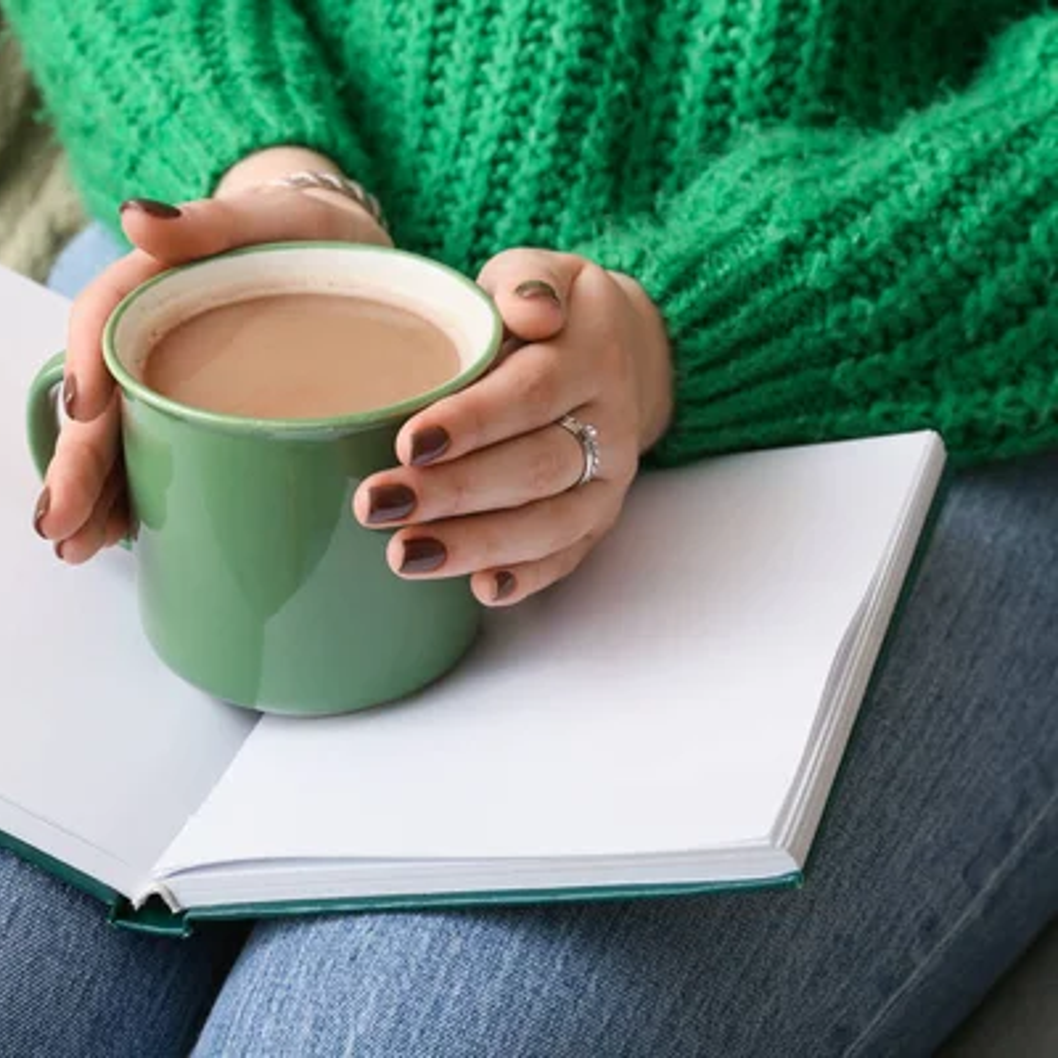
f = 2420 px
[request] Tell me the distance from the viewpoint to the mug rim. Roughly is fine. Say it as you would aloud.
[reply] fifty centimetres
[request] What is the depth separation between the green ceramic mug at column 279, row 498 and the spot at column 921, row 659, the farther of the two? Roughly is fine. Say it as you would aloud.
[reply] nine centimetres
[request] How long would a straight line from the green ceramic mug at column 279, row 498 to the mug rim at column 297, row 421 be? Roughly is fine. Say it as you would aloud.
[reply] two centimetres
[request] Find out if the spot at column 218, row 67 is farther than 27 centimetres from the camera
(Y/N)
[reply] Y
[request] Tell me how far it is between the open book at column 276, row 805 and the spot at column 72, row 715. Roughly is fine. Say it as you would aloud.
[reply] six centimetres
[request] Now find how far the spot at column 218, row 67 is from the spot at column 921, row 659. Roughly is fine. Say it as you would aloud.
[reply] twenty-four centimetres
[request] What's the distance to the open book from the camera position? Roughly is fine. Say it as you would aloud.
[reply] fifty-four centimetres
